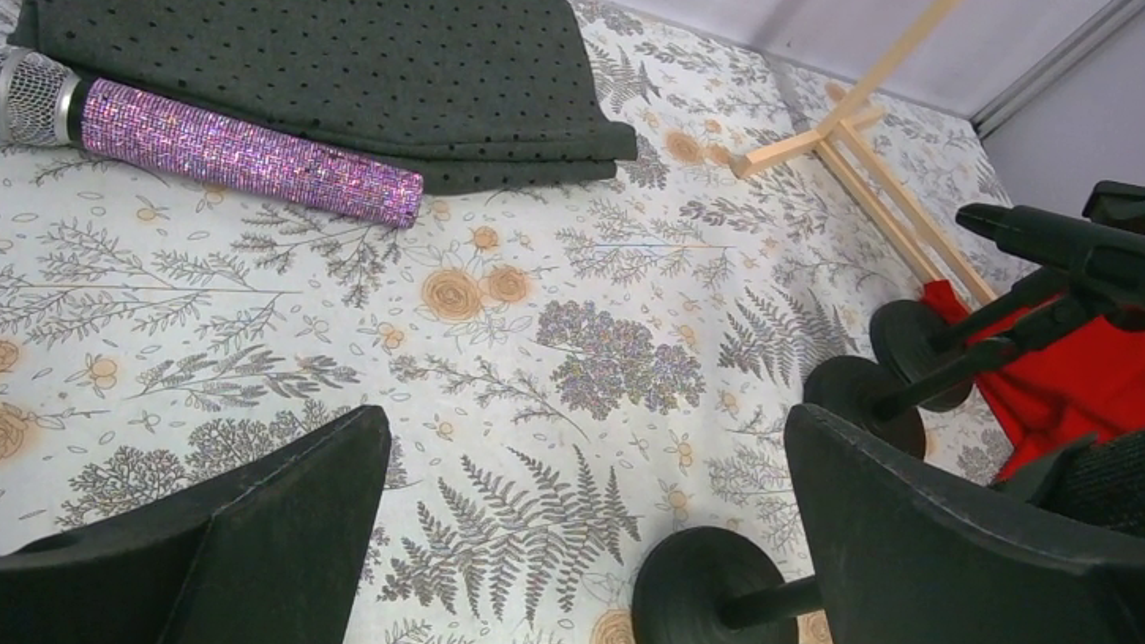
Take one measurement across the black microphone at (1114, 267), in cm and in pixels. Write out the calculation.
Real size ≈ 3.8 cm
Edge pixels: (1107, 297), (1124, 230)
Size in pixels = √((1124 − 1107)² + (297 − 230)²) = 69 px
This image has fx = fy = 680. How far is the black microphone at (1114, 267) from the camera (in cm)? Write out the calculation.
Distance = focal length × real size / size in pixels = 680 × 3.8 / 69 = 37.4 cm
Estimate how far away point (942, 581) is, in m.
0.08
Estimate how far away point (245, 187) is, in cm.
40.1
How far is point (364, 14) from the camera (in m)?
0.52
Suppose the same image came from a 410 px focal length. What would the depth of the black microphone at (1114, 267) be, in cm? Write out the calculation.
Distance = focal length × real size / size in pixels = 410 × 3.8 / 69 = 22.6 cm
